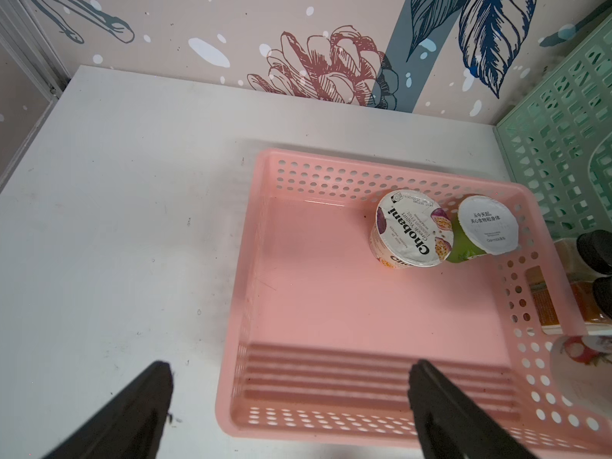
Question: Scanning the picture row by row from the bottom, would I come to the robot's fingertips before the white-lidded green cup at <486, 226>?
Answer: yes

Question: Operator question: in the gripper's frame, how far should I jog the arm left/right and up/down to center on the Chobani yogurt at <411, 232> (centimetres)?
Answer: 14.0 right / 5.6 down

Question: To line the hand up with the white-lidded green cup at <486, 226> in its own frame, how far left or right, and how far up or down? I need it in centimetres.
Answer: 22.7 right / 4.9 down

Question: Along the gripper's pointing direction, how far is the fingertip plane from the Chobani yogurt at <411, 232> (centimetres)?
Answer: 20.3

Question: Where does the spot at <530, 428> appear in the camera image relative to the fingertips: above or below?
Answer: below

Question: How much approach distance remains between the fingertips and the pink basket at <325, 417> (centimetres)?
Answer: 7.1

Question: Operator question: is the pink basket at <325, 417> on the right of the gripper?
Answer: yes

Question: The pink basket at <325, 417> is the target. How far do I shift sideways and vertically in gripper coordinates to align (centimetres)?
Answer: 3.0 right / 16.3 down

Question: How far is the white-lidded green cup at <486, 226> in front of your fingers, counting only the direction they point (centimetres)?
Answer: 20.4

